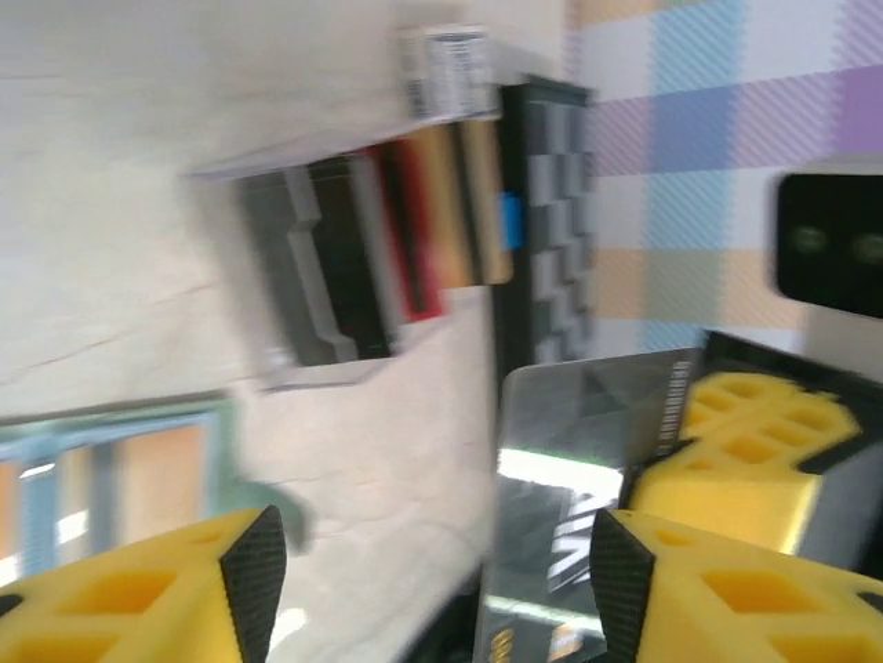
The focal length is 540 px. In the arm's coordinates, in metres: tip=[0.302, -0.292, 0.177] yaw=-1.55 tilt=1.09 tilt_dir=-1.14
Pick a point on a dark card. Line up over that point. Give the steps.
Dark card: at (573, 457)
Where the gripper would land: (4, 424)
Gap right in the picture ≈ 0.037 m
Gap up in the picture ≈ 0.006 m (measured in the arm's xy plane; from this camera angle, the point appears below the landing spot)
Picture right, in the arm's axes = (cos(yaw), sin(yaw)) = (cos(-1.55), sin(-1.55)) = (0.021, -1.000)
Picture up, in the arm's axes = (-sin(yaw), cos(yaw)) = (1.000, 0.021)
Move = gap right × picture right + gap up × picture up = 0.037 × (0.021, -1.000) + 0.006 × (1.000, 0.021) = (0.007, -0.037) m
Target = tip + move = (0.302, -0.292) + (0.007, -0.037) = (0.309, -0.329) m
Length of the move = √(0.007² + (-0.037)²) = 0.038 m
Already lined up (within 0.02 m)? 0.038 ≥ 0.02, so no
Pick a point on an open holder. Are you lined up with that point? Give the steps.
Open holder: at (117, 470)
Where the gripper would land: (4, 424)
Gap right in the picture ≈ 0.032 m
Gap up in the picture ≈ -0.024 m
Picture right, in the arm's axes = (cos(yaw), sin(yaw)) = (cos(-1.55), sin(-1.55)) = (0.021, -1.000)
Picture up, in the arm's axes = (-sin(yaw), cos(yaw)) = (1.000, 0.021)
Move = gap right × picture right + gap up × picture up = 0.032 × (0.021, -1.000) + (-0.024) × (1.000, 0.021) = (-0.023, -0.033) m
Target = tip + move = (0.302, -0.292) + (-0.023, -0.033) = (0.279, -0.325) m
Length of the move = √((-0.023)² + (-0.033)²) = 0.040 m
Lined up (within 0.02 m)? 0.040 ≥ 0.02, so no
